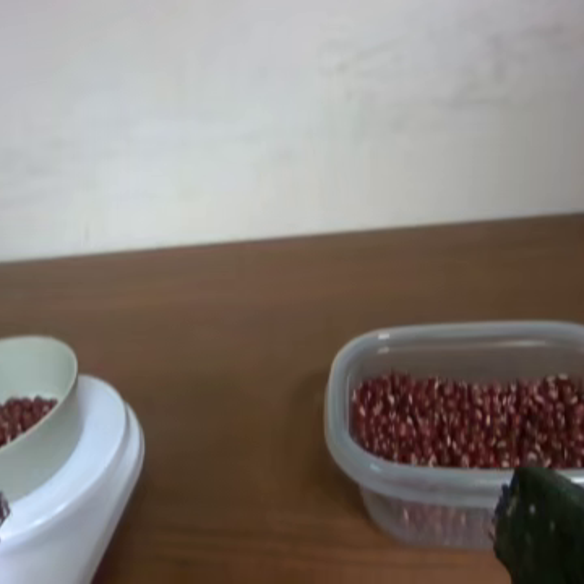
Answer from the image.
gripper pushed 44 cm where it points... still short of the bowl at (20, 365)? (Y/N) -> N
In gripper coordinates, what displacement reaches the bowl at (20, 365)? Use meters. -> left by 0.165, down by 0.127, forward by 0.237
